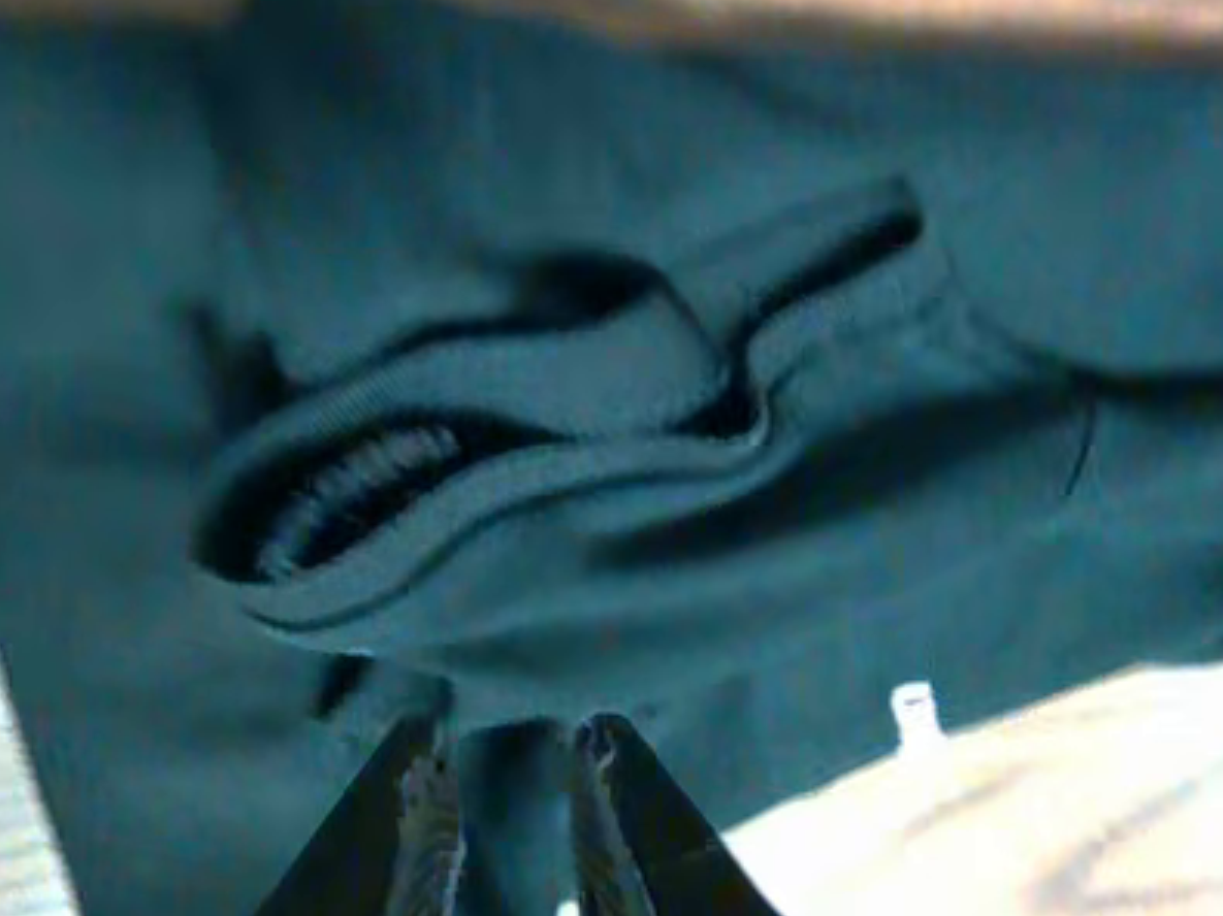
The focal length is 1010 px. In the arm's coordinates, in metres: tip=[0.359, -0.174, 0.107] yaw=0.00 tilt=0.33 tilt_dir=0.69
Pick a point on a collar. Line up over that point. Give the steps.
Collar: at (540, 440)
Spot straight below the gripper: (368, 443)
Error right in the image ~ 0.035 m
Error up in the image ~ -0.001 m
Image right, in the arm's axes = (cos(yaw), sin(yaw)) = (cos(0.00), sin(0.00)) = (1.000, 0.000)
Image up, in the arm's axes = (-sin(yaw), cos(yaw)) = (0.000, 1.000)
Move = error right * image right + error up * image up = 0.035 * (1.000, 0.000) + (-0.001) * (0.000, 1.000) = (0.035, -0.001) m
New position = tip + move = (0.359, -0.174) + (0.035, -0.001) = (0.394, -0.175) m
Distance to move = sqrt(0.035**2 + (-0.001)**2) = 0.035 m
Lined up already (within 0.02 m)? 0.035 >= 0.02, so no
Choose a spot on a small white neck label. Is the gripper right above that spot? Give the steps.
Small white neck label: at (911, 710)
Spot straight below the gripper: (368, 443)
Error right in the image ~ 0.138 m
Error up in the image ~ -0.081 m
Image right, in the arm's axes = (cos(yaw), sin(yaw)) = (cos(0.00), sin(0.00)) = (1.000, 0.000)
Image up, in the arm's axes = (-sin(yaw), cos(yaw)) = (0.000, 1.000)
Move = error right * image right + error up * image up = 0.138 * (1.000, 0.000) + (-0.081) * (0.000, 1.000) = (0.138, -0.081) m
New position = tip + move = (0.359, -0.174) + (0.138, -0.081) = (0.497, -0.255) m
Distance to move = sqrt(0.138**2 + (-0.081)**2) = 0.160 m
Lined up (within 0.02 m)? 0.160 >= 0.02, so no
